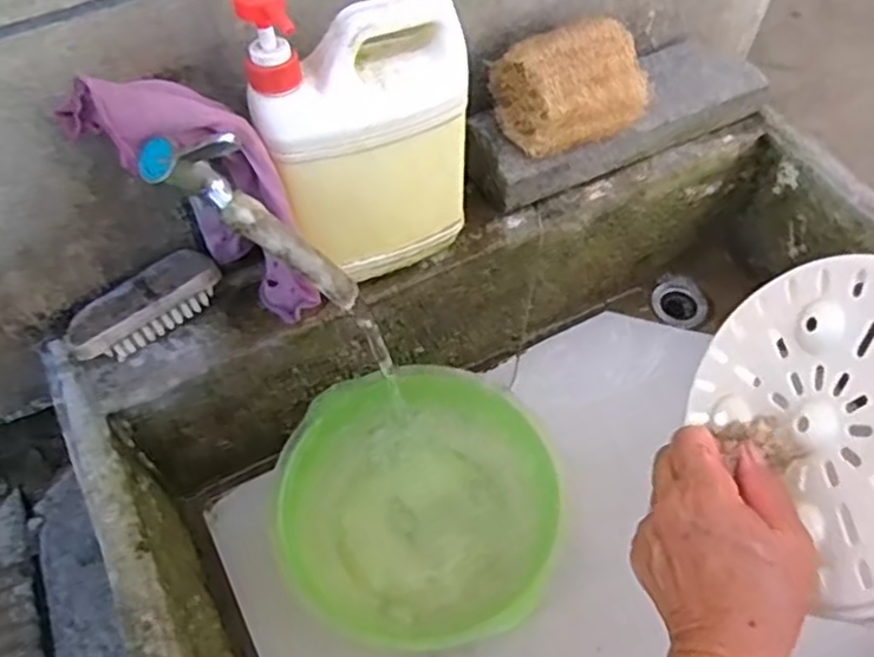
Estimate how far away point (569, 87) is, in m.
0.594
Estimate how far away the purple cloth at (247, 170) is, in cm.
52.2
